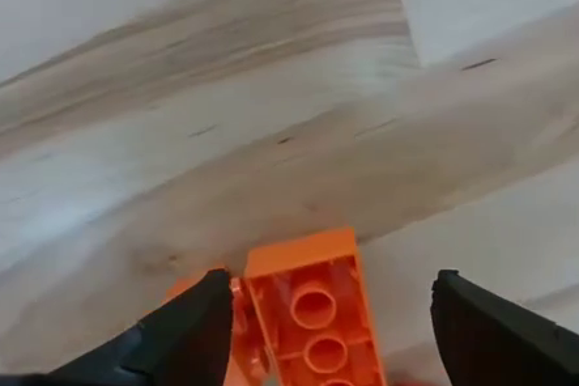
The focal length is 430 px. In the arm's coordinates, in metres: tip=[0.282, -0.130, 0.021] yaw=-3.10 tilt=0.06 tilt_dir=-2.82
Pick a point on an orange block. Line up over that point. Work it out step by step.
Orange block: pixel (305, 280)
Going straight down, the gripper lands at: (330, 274)
Offset right in the image ≈ -0.007 m
Offset up in the image ≈ -0.003 m
Image right, in the arm's axes = (cos(yaw), sin(yaw)) = (cos(-3.10), sin(-3.10)) = (-0.999, -0.042)
Image up, in the arm's axes = (-sin(yaw), cos(yaw)) = (0.042, -0.999)
Move = offset right × image right + offset up × image up = -0.007 × (-0.999, -0.042) + (-0.003) × (0.042, -0.999) = (0.007, 0.003) m
Target = tip + move = (0.282, -0.130) + (0.007, 0.003) = (0.289, -0.127) m
Distance to move = √(0.007² + 0.003²) = 0.008 m
Lined up before the move (within 0.02 m)? 0.008 < 0.02, so yes
